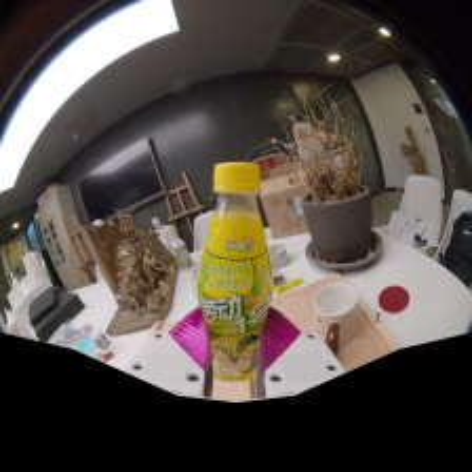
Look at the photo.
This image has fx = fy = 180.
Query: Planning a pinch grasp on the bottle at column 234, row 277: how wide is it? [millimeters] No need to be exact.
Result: ~40 millimetres
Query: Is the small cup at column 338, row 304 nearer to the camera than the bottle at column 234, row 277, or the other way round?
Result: the bottle
